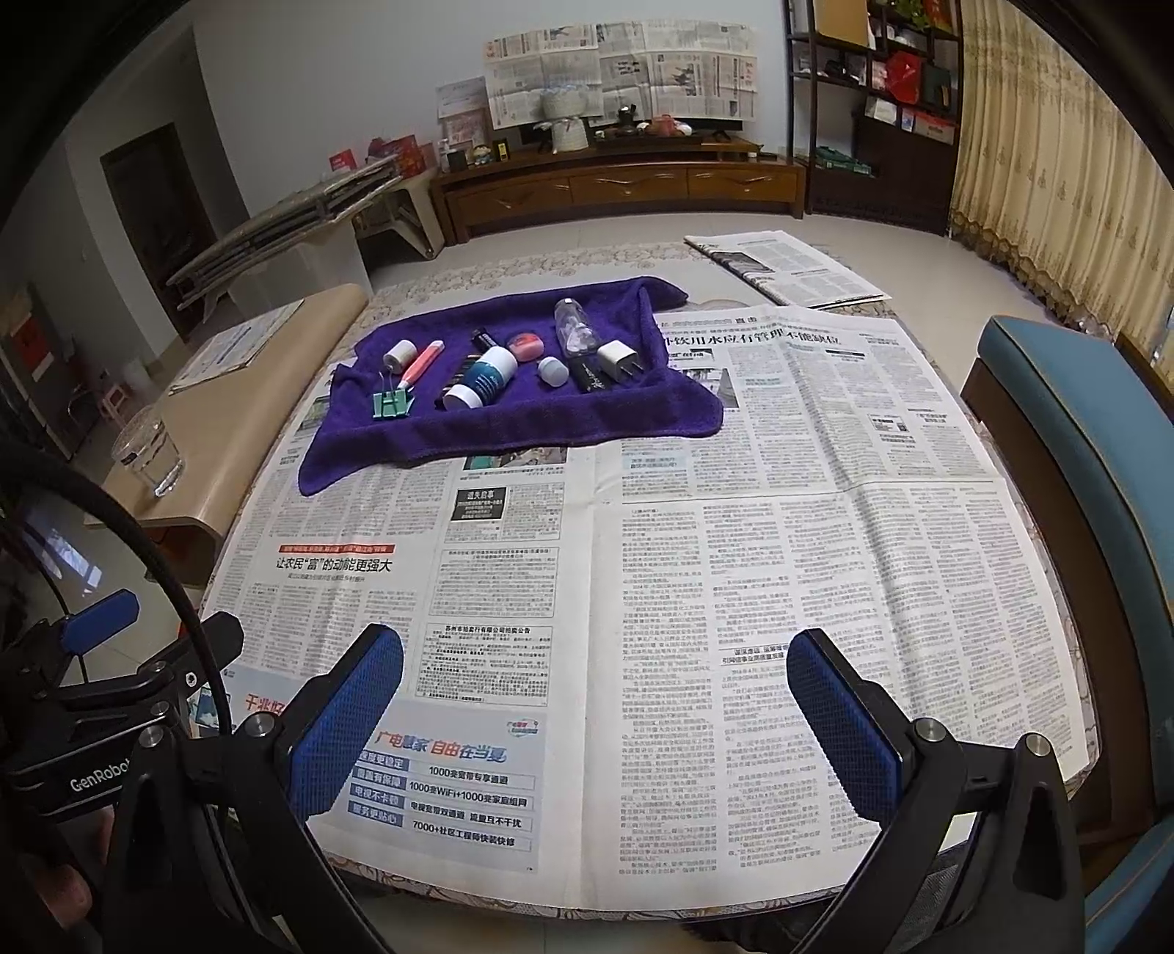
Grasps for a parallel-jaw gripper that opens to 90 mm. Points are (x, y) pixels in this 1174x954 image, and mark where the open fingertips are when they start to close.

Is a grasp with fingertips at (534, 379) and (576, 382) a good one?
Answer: Yes

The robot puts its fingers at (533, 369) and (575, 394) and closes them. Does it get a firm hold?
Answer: Yes

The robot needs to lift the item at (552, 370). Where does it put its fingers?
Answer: [[531, 386], [579, 374]]

